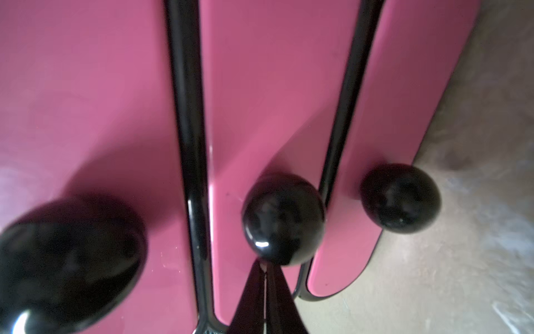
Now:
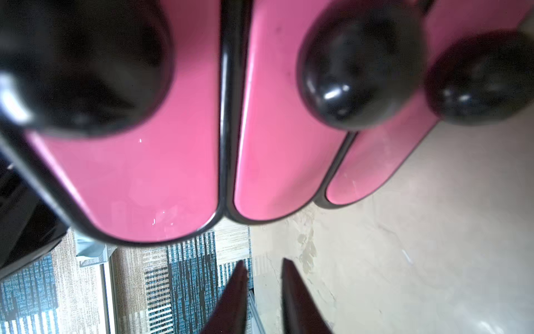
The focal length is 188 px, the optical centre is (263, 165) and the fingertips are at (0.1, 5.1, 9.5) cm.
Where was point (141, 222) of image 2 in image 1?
[151, 303]
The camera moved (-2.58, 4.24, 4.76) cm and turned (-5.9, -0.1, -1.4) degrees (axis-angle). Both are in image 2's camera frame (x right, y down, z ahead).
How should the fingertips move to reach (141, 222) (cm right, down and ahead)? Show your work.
In image 1: (151, 303)
Lens distortion: small, but non-square pixels can throw off triangulation
Estimated depth ~ 7.9 cm
Right of the camera ~ -5.1 cm
Down from the camera ~ 2.2 cm
Offset = (right, down, depth) - fingertips = (-5.1, 2.2, 7.9) - (0.1, 5.1, 9.5) = (-5.2, -2.9, -1.6) cm
Between the fingers? no
